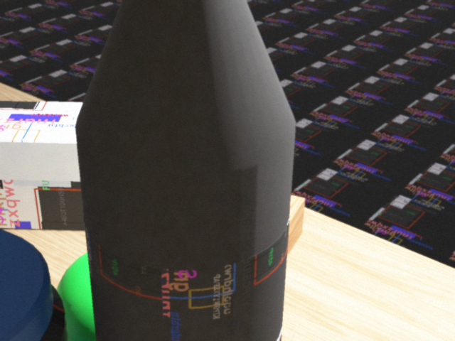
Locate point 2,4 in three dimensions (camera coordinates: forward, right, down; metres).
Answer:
(2.911, -0.885, -0.653)

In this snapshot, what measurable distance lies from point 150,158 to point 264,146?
3.6 cm

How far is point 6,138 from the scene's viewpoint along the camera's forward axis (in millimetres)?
490

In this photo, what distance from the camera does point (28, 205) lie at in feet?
1.679

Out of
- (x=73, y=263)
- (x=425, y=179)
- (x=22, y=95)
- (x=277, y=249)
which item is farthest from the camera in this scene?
(x=425, y=179)

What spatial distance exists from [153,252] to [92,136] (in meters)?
0.042

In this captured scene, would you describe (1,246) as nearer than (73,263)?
Yes

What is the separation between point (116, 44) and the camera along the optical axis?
0.230 meters

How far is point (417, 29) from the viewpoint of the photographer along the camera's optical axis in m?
2.725

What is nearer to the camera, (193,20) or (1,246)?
(193,20)

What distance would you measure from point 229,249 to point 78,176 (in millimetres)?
277

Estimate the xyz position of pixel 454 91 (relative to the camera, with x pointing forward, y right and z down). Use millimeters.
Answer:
(2245, 689, -240)

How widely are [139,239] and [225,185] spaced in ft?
0.113

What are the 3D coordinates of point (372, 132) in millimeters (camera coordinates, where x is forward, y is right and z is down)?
(2000, 391, -103)

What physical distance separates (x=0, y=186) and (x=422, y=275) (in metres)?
0.289

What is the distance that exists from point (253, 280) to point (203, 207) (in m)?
0.040

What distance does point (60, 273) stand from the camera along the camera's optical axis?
0.481m

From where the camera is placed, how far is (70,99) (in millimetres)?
2158

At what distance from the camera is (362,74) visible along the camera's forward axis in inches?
92.53

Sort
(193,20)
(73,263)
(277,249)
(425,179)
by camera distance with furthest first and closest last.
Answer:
1. (425,179)
2. (73,263)
3. (277,249)
4. (193,20)

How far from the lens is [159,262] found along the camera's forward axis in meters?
0.241

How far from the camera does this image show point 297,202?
505 mm
